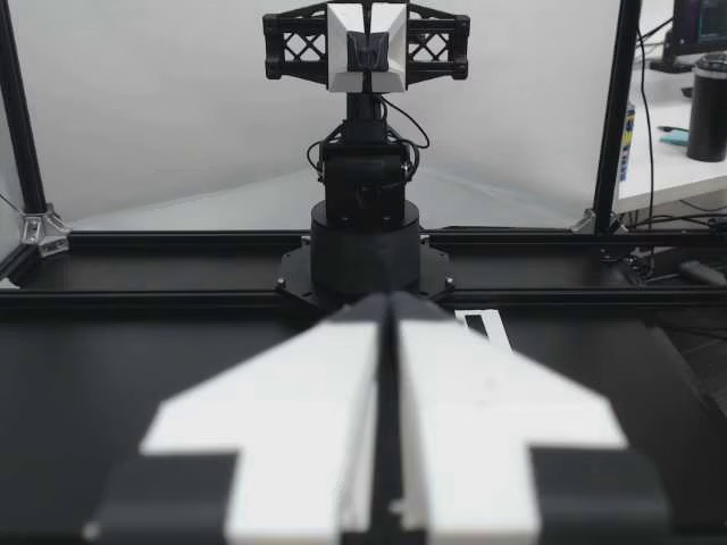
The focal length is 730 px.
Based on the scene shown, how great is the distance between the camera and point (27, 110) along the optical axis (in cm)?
89.8

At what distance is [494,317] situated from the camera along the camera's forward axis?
742 millimetres

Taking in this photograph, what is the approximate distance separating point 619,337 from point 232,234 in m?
0.474

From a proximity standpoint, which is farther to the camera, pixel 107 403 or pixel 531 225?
pixel 531 225

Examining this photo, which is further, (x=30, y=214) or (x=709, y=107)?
(x=709, y=107)

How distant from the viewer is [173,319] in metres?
0.744

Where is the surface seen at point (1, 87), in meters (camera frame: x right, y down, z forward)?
(-0.463, -0.218, 0.871)

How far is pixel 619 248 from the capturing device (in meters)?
0.902

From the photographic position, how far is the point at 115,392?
0.637 m

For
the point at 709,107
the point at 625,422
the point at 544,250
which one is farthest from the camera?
the point at 709,107

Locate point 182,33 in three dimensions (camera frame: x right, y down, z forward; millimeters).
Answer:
(-251, -290, 891)

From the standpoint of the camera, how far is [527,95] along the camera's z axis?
3.066 ft

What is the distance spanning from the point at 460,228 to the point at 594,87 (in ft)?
0.803

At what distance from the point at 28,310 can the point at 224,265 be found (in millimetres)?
214

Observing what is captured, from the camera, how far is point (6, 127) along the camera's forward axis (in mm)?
891

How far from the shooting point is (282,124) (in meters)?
0.966

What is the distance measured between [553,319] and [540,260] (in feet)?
0.462

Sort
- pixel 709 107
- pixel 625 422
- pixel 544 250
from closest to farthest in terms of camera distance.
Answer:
pixel 625 422
pixel 544 250
pixel 709 107

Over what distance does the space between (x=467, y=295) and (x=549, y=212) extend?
30.0 cm

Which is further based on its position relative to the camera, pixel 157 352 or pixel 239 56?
pixel 239 56

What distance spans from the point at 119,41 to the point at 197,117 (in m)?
0.128

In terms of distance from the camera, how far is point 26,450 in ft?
1.874

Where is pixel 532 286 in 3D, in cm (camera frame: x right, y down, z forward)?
(16.1, 2.0, 80.0)
